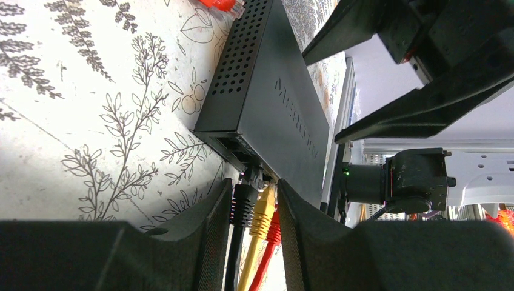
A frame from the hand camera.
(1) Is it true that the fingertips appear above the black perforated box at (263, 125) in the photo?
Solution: no
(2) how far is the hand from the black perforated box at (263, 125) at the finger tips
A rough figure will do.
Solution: 33mm
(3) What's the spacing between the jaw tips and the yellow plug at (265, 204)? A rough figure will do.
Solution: 15mm
